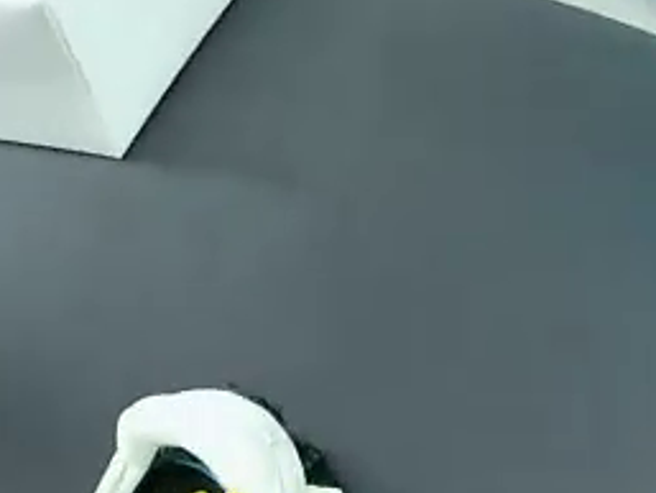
Depth of point <322, 407> from the viewer (cm)? Answer: 25.7 cm.
Depth of point <634, 164> from the viewer (cm)? Answer: 34.2 cm.
Depth of point <231, 182> from the viewer (cm)? Answer: 33.5 cm.
Depth of point <537, 402> from the viewer (cm)? Answer: 25.6 cm.
Depth of point <177, 139> from the viewer (cm)? Answer: 35.8 cm.
Depth of point <47, 430> from the viewer (cm)? Answer: 24.9 cm.
is the camera less than 11 cm away from point <588, 461> Answer: No.
how far is point <177, 139> from point <322, 407> in real life
Use cm. Answer: 21.1 cm.
